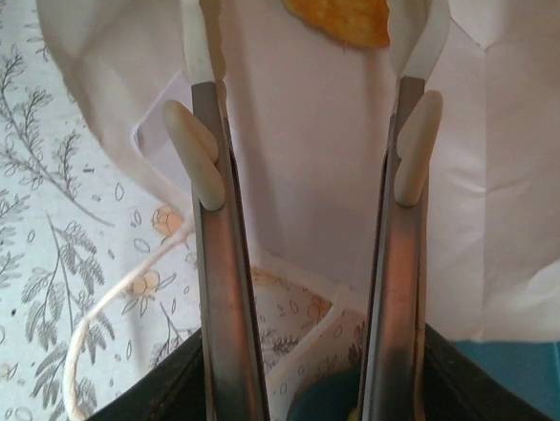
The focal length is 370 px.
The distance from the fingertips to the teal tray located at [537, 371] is 315 mm.
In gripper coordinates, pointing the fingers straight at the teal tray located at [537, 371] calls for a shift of 198 mm to the right and 193 mm down.
